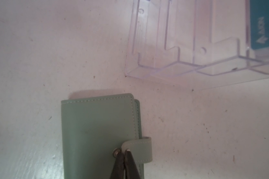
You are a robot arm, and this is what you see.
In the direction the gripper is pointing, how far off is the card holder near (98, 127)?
About 1.8 cm, forward only.
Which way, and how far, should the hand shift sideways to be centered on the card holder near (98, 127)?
About 2.2 cm to the left.
